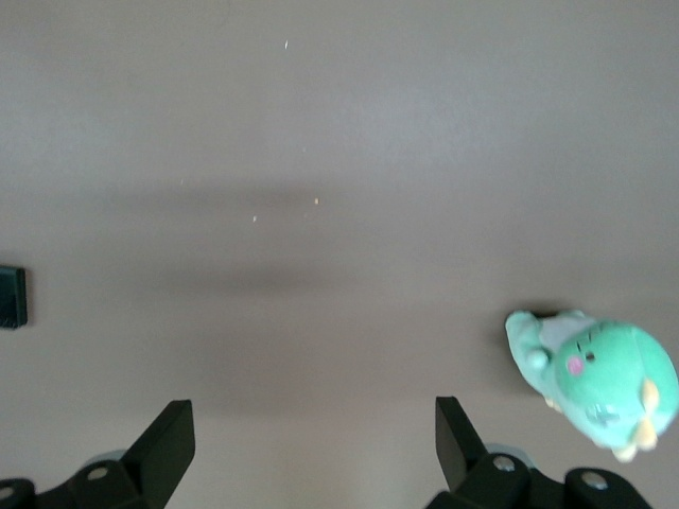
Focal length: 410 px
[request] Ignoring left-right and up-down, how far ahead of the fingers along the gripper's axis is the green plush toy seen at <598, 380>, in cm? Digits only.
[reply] 20.5
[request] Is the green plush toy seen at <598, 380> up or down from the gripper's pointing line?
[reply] down
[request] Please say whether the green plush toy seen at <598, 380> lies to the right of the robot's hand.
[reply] Yes.
